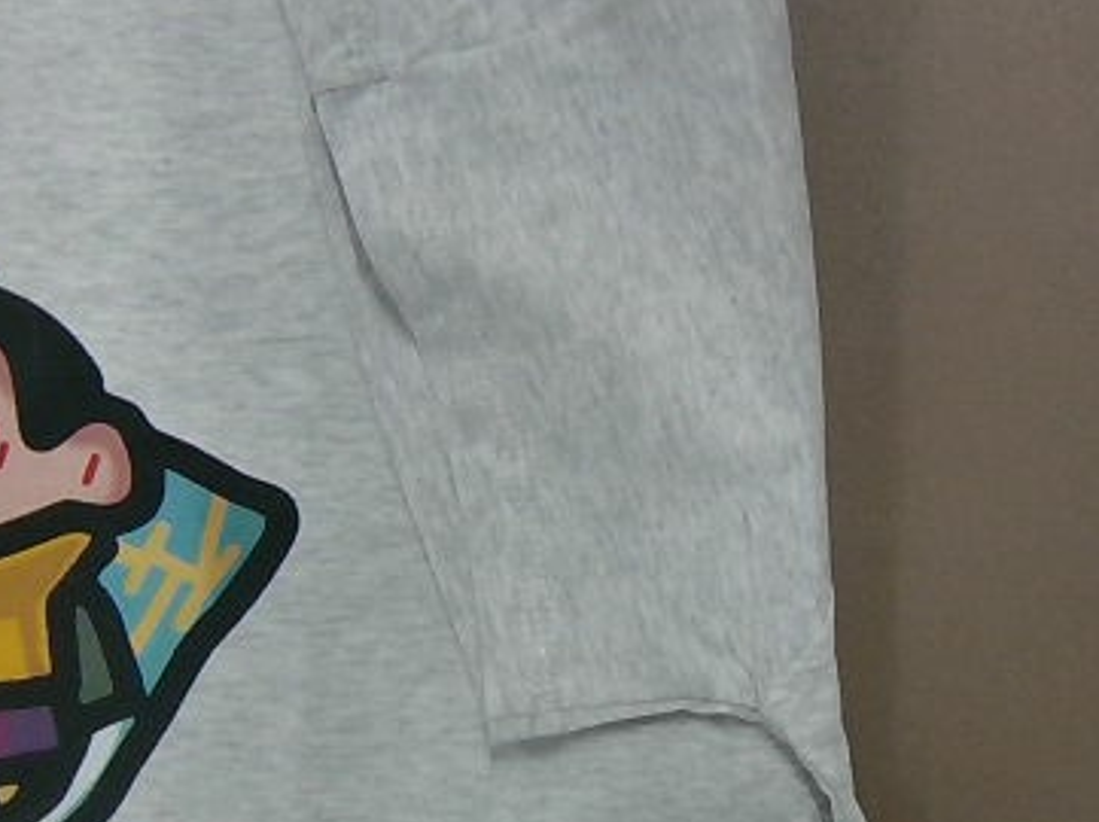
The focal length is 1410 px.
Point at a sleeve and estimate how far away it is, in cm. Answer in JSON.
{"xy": [552, 86], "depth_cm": 35.9}
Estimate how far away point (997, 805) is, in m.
0.349
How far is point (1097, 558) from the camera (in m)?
0.350
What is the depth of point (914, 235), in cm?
35.7
